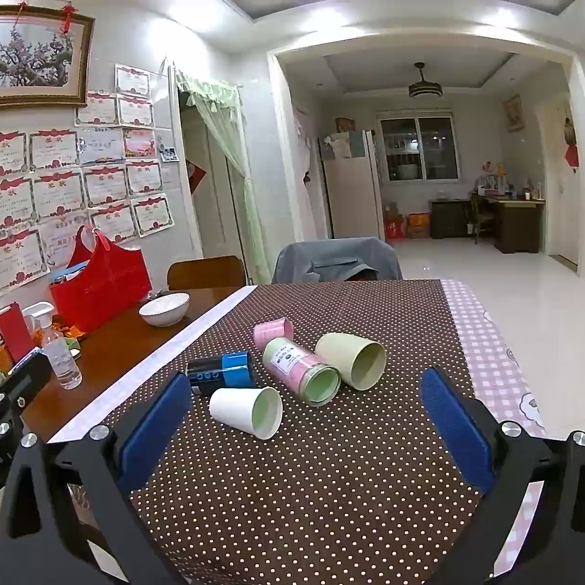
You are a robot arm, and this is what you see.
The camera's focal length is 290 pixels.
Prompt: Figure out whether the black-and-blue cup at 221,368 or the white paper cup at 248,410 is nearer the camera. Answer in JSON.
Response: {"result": "white paper cup"}

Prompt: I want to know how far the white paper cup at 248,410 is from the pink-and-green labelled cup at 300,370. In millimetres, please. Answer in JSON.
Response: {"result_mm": 100}

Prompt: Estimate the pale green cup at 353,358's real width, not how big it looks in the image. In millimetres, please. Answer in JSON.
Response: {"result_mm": 68}

